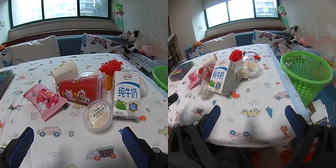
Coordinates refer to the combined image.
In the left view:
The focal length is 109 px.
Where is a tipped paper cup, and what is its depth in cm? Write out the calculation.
Position in the image: (64, 72)
Edges: (51, 75), (76, 67)
Span in the image = √((76 − 51)² + (75 − 67)²) = 26 px
Real span ≈ 8.9 cm
Depth = focal length × real span / span in the image = 109 × 8.9 / 26 = 37.3 cm
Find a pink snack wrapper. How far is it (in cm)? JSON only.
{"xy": [45, 101], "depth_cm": 26.8}
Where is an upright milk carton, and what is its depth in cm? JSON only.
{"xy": [127, 94], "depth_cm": 22.5}
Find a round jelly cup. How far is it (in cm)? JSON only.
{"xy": [98, 116], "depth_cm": 21.6}
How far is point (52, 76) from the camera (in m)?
0.387
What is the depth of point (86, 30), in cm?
144.8
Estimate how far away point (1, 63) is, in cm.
107.6
